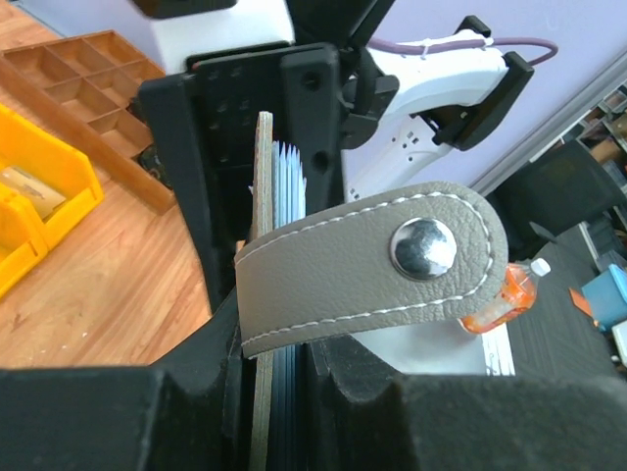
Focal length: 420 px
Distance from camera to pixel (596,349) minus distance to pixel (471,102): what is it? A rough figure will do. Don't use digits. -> two thousand seven hundred ninety-seven millimetres
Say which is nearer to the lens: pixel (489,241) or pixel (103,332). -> pixel (489,241)
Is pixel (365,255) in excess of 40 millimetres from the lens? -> yes
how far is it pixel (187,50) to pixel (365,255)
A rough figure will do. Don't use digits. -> one hundred forty-eight millimetres
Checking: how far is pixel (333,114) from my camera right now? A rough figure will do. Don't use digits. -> one hundred seventy-three millimetres
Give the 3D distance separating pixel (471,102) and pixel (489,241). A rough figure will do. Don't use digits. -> four hundred thirty-seven millimetres
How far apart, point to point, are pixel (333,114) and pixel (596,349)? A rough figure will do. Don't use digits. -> three thousand eight hundred nineteen millimetres
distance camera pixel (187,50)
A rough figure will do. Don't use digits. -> one hundred seventy-five millimetres
